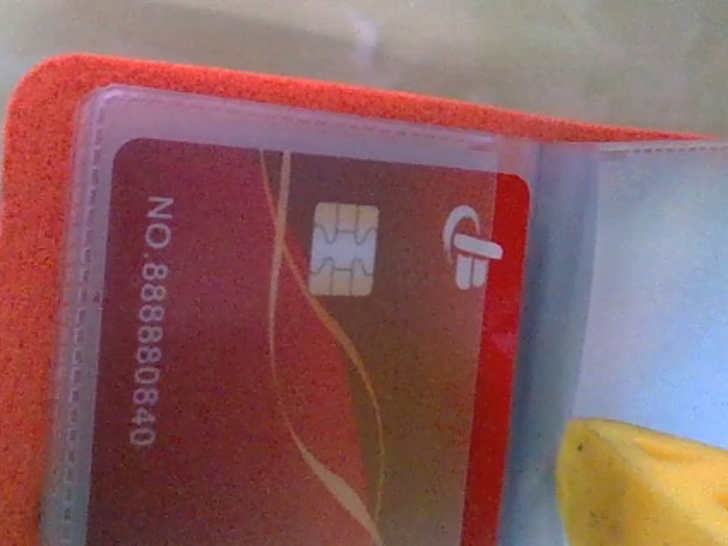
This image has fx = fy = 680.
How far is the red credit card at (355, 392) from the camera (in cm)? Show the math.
True size: about 5.4 cm
Opposite edges: (98, 372), (510, 404)
Size in the image = sqrt((510 - 98)^2 + (404 - 372)^2) = 413 px
Distance from the camera = focal length * true size / size in the image = 680 * 5.4 / 413 = 8.9 cm
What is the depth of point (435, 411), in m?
0.087
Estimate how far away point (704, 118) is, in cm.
10.9
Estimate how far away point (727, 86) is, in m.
0.109
